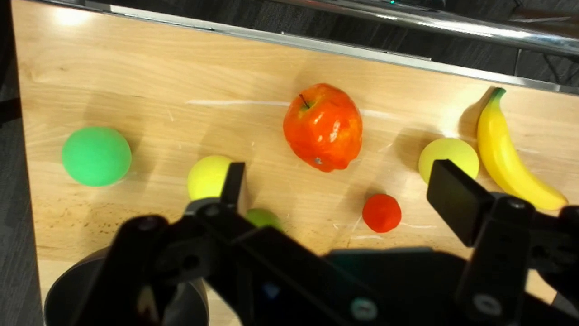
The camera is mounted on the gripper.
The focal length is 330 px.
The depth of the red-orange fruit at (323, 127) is 0.297 m.
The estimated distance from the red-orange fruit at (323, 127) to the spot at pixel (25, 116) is 0.306 m.
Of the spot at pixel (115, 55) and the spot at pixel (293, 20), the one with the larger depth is the spot at pixel (293, 20).
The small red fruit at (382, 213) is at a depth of 0.376 m.
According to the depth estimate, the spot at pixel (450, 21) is 0.375 m from the camera.
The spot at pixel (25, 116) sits 0.342 m from the camera.
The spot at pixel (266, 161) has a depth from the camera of 0.382 m.
